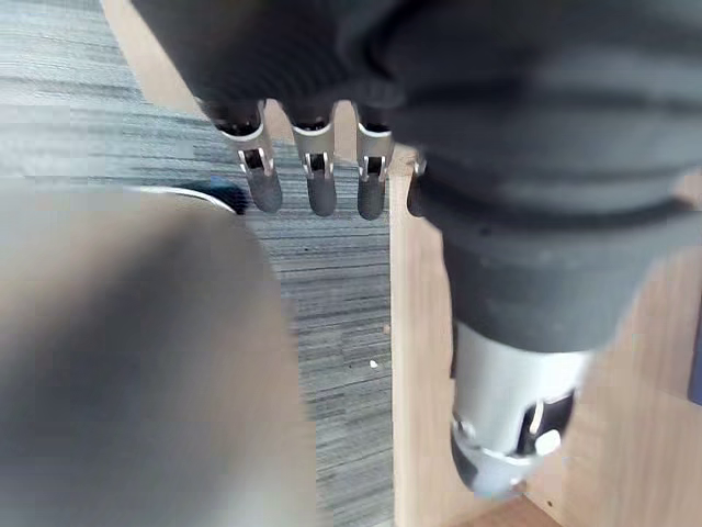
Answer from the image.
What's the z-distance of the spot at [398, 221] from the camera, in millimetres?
687 mm, roughly.
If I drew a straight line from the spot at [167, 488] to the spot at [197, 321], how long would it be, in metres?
Roughly 0.058 m.
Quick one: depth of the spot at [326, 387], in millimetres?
Close to 701 mm.
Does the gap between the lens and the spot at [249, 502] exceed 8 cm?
Yes
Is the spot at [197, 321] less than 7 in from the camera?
Yes
